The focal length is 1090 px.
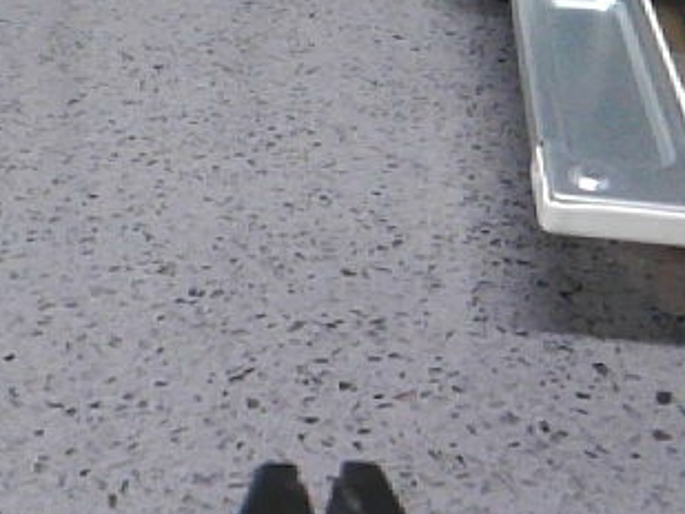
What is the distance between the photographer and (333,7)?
341mm

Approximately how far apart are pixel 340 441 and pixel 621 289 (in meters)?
0.075

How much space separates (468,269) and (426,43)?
0.372ft

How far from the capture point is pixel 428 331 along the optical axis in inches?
8.46

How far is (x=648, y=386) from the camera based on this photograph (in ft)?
0.676

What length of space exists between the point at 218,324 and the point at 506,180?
8.7 cm

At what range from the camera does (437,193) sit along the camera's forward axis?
0.840 feet

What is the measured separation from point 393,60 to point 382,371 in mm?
133

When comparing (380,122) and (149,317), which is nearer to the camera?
(149,317)

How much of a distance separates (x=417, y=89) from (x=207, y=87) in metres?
0.058

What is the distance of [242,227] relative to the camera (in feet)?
0.789

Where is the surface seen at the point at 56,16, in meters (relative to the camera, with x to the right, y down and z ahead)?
(-0.086, -0.072, 0.325)

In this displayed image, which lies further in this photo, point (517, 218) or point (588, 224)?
point (517, 218)

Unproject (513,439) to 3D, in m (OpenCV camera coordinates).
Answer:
(0.030, 0.032, 0.193)

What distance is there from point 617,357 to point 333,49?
0.143m

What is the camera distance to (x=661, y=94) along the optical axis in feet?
0.736

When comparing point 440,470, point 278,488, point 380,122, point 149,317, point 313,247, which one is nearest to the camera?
point 278,488

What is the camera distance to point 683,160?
20.4 cm

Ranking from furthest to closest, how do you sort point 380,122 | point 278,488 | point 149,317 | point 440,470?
1. point 380,122
2. point 149,317
3. point 440,470
4. point 278,488

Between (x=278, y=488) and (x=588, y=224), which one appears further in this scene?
(x=588, y=224)

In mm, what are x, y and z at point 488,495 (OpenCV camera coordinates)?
(24, 39, 182)

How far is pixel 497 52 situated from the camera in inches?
12.69

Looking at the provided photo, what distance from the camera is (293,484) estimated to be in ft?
0.349
